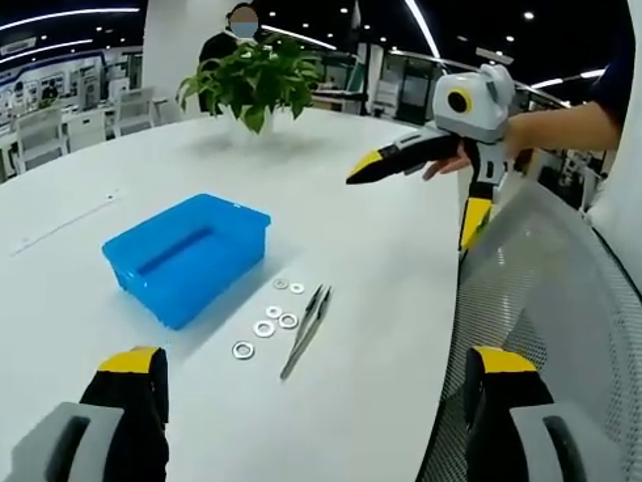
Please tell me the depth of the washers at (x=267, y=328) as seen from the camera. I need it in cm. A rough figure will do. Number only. 25
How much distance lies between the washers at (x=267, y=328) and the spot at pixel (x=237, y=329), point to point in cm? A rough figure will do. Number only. 3
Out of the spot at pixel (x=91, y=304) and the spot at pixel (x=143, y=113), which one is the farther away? spot at pixel (x=143, y=113)
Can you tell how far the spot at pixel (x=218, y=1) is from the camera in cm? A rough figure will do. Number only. 224
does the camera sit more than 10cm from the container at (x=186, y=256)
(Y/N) Y
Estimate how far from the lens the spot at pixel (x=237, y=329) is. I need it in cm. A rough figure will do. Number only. 24
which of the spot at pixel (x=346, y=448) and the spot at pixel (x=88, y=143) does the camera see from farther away spot at pixel (x=88, y=143)
